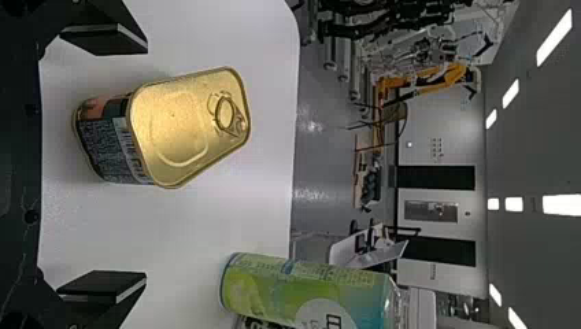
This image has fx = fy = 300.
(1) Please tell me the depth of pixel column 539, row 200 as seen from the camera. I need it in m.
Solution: 4.56 meters
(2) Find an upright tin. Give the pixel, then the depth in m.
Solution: column 189, row 130, 0.17 meters
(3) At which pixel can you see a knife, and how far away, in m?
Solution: I'd need a view that shows the knife, and this one doesn't.
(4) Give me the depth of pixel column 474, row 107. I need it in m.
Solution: 6.43 meters
